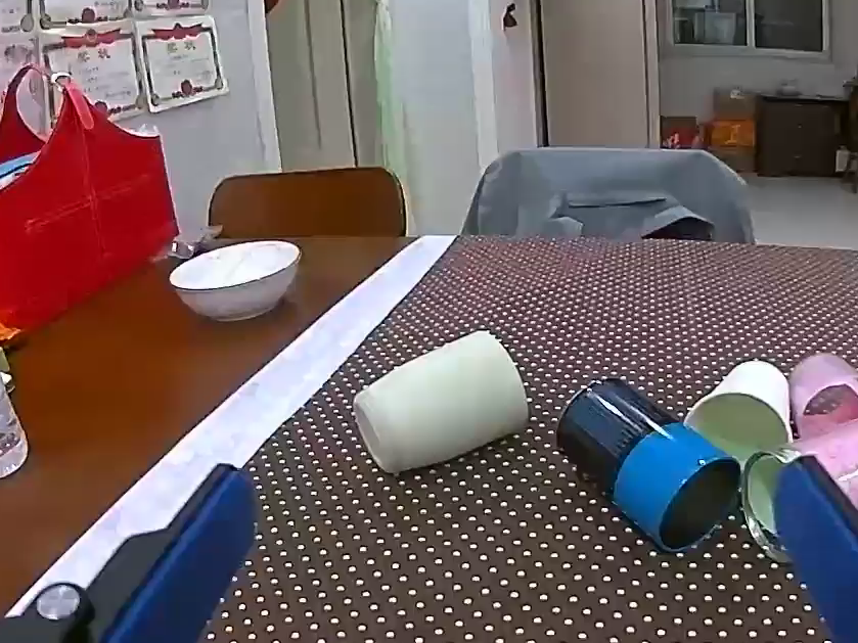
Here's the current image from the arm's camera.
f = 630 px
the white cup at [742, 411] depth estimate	36.9 centimetres
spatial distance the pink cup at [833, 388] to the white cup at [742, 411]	7.5 centimetres
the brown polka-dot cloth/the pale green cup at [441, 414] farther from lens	the pale green cup
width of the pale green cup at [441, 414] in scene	7.3 centimetres
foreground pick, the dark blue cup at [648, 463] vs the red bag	the dark blue cup
